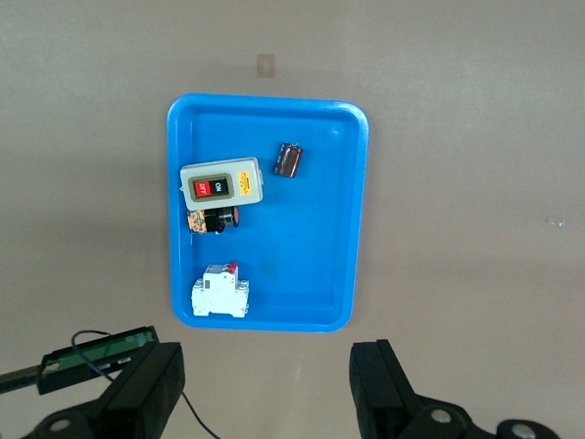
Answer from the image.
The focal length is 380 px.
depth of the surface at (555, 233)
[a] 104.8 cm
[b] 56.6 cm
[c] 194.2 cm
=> [b]
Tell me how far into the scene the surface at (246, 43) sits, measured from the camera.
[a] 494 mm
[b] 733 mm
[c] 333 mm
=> [a]
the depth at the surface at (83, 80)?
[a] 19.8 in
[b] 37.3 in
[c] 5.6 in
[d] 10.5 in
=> [a]
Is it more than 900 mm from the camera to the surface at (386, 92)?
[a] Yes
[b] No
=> [b]
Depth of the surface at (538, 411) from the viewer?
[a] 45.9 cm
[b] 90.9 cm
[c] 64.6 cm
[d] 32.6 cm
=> [c]
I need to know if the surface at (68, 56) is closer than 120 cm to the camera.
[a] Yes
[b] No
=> [a]
